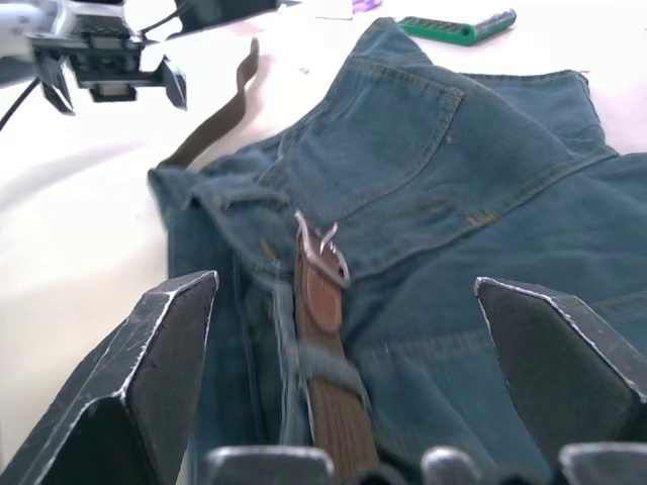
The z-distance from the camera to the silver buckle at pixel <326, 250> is 9 in.
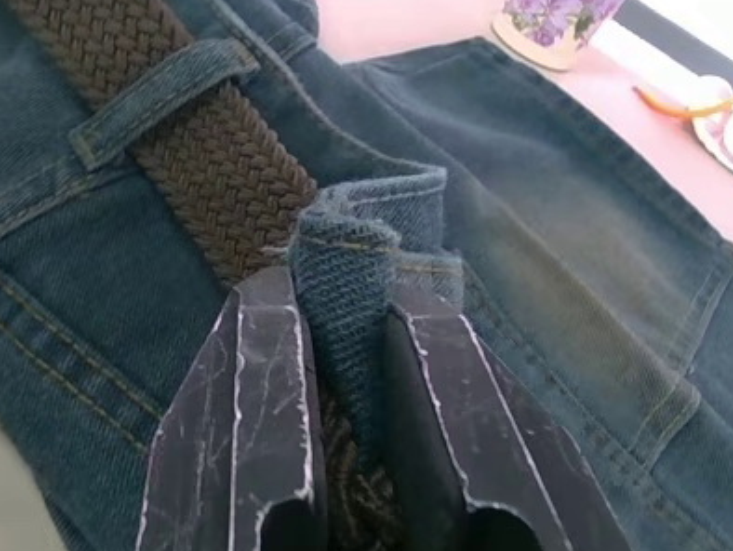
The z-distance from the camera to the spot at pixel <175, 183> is 5 in.
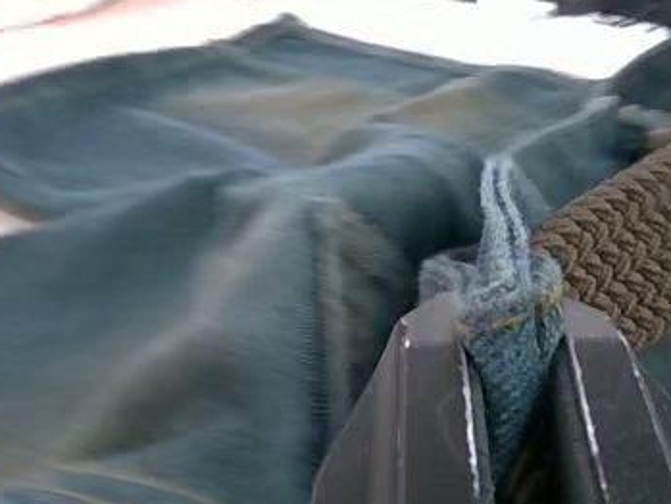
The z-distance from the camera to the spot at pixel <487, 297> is 3 in.
